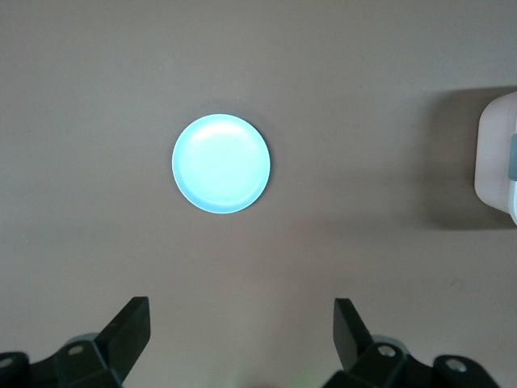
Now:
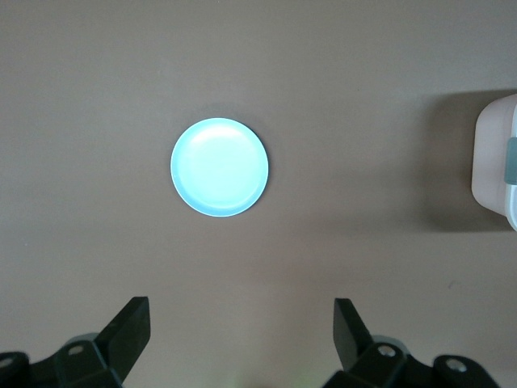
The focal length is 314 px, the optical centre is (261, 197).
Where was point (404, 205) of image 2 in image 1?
[406, 203]
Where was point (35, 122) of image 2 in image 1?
[37, 118]
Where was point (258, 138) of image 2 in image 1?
[259, 135]
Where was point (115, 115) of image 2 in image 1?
[117, 111]
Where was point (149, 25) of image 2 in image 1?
[150, 20]
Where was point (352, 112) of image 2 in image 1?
[355, 109]
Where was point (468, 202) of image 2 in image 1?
[472, 200]
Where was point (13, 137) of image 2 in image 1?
[14, 132]
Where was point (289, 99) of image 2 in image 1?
[291, 96]
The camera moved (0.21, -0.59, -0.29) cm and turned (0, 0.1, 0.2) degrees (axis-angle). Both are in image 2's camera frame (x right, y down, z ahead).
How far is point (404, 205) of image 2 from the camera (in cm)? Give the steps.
In image 1: (406, 203)
Lens distortion: small
Corrected for the turn = (406, 203) rotated by (0, -0.1, -0.2) degrees = (405, 202)
Shift in y = 202 − 205 = -3 px, too small to triangulate
Depth ≈ 59.5 cm
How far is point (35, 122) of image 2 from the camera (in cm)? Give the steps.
In image 1: (37, 118)
Lens distortion: small
Corrected for the turn = (37, 118) rotated by (0, -0.1, -0.2) degrees = (36, 119)
Shift in y = 119 − 122 = -3 px, too small to triangulate
Depth ≈ 61.4 cm
